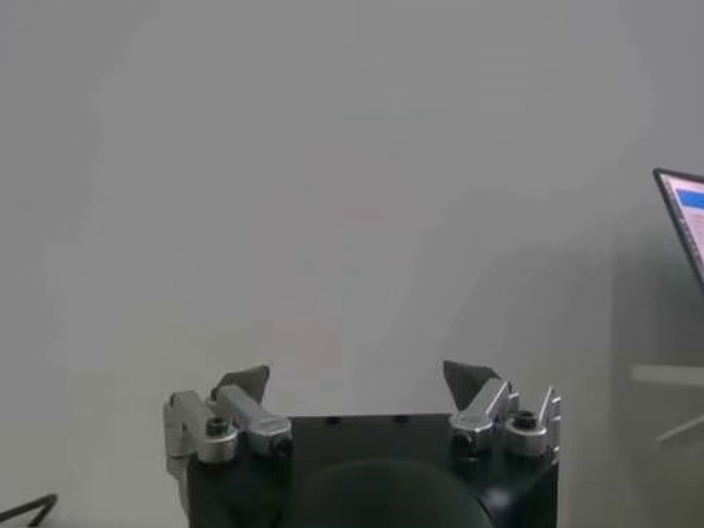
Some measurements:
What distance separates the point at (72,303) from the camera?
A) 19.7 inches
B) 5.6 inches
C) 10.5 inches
A)
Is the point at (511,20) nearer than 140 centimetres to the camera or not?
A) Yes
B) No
A)
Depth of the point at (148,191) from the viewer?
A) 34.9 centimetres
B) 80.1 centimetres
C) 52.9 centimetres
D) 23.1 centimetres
C)
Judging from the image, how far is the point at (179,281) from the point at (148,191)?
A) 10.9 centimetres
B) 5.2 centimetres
A)
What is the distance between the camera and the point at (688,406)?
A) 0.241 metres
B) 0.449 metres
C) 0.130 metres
B)
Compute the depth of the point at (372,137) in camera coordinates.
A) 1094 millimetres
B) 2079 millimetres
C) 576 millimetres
C)
